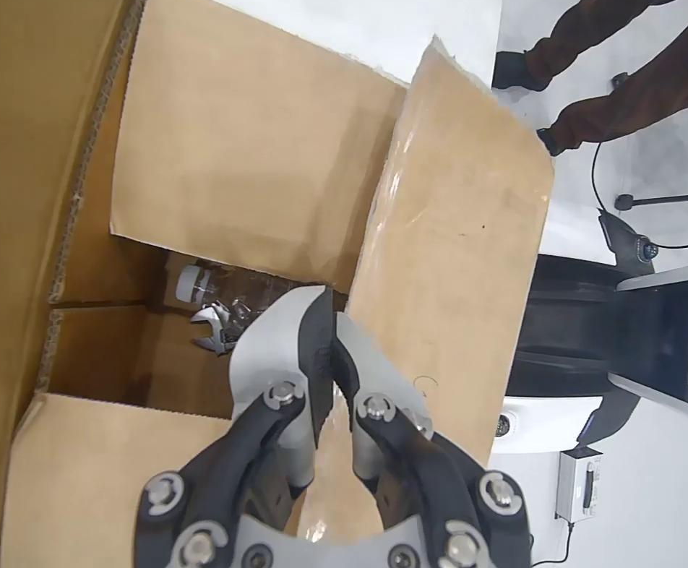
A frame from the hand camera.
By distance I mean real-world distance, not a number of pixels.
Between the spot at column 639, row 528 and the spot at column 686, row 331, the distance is 1300 millimetres.
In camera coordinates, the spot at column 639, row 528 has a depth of 1252 millimetres.
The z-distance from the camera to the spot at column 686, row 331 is 568 millimetres.
